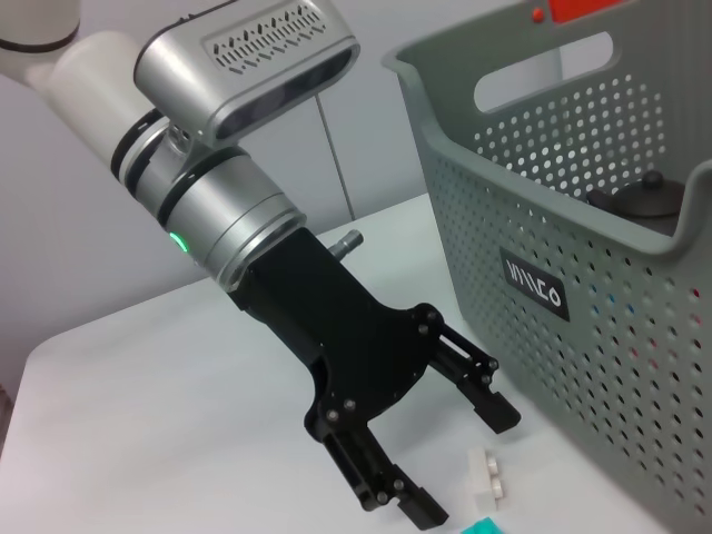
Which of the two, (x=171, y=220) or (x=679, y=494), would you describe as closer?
(x=679, y=494)

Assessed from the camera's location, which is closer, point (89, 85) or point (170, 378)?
point (89, 85)

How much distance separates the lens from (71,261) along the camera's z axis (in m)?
0.662

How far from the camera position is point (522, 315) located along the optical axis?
35.1cm

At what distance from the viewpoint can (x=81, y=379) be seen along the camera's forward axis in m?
0.576

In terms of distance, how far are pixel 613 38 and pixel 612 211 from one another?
12.2cm

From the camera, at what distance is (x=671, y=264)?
22.2 cm

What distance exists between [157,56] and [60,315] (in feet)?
1.586

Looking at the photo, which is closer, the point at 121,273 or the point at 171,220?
the point at 171,220

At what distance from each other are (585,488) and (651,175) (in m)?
0.230

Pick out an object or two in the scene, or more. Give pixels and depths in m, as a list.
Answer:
- small white block (485,471): 0.350 m

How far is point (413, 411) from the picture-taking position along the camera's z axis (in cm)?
42.5

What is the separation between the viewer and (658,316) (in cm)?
24.2

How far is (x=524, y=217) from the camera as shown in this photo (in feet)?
0.991

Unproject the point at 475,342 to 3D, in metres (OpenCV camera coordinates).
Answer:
(0.078, 0.049, 0.464)

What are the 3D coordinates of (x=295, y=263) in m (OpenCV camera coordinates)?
(-0.032, -0.004, 0.323)

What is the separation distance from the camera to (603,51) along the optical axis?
727 mm

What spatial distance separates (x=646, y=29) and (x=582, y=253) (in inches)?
11.38
